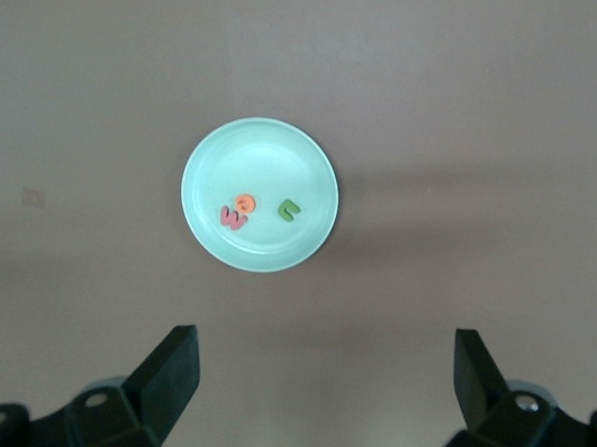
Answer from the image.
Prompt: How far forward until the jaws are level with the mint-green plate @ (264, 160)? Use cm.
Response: 40.7

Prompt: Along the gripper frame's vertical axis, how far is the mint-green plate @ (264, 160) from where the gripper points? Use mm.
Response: up by 38

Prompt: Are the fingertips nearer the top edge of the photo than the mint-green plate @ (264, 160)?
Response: no

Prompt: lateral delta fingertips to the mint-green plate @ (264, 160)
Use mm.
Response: left by 107

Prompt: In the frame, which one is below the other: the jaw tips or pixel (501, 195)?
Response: the jaw tips

